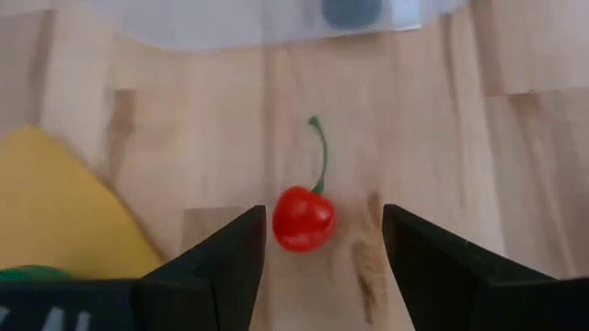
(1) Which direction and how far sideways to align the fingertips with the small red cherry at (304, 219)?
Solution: left: 0.9 centimetres
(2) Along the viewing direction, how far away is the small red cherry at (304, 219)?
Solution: 10.9 centimetres
